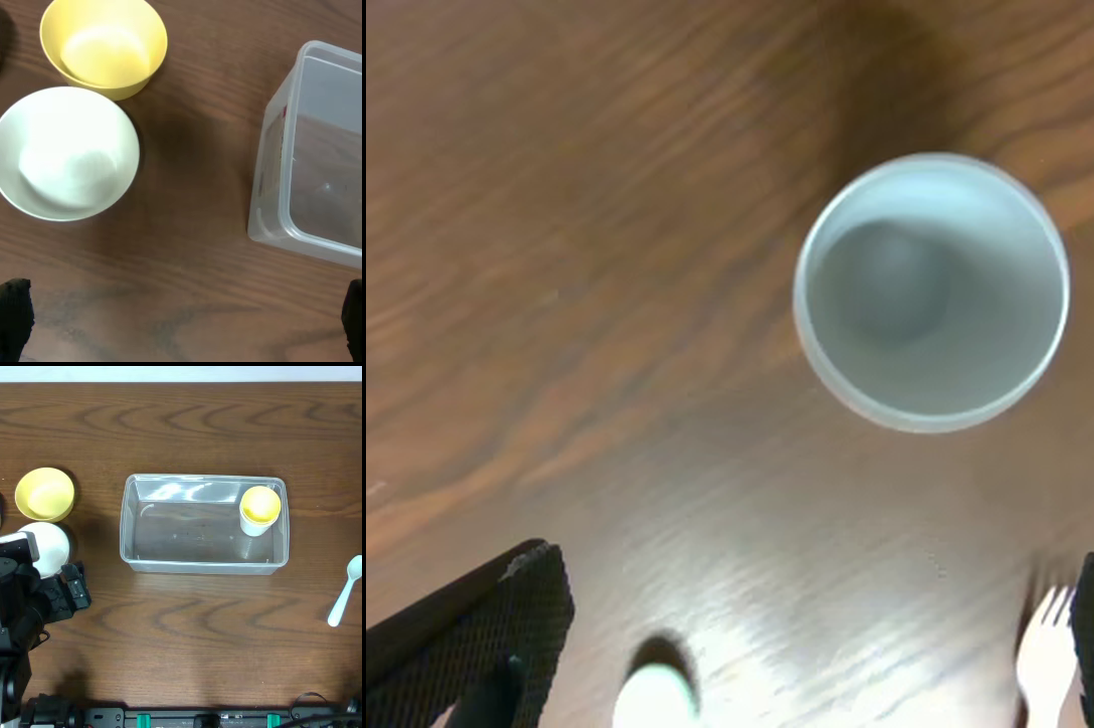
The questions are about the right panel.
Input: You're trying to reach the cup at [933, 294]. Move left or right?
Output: Right.
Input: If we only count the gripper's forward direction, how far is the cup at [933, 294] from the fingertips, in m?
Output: Approx. 0.178m.
